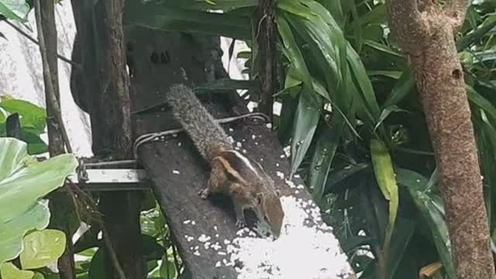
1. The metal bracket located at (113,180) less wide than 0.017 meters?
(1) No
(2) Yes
1
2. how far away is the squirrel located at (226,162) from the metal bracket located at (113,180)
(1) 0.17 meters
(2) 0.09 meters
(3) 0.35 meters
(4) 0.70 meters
1
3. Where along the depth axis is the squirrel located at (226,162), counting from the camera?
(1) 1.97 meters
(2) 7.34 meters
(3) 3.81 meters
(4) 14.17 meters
1
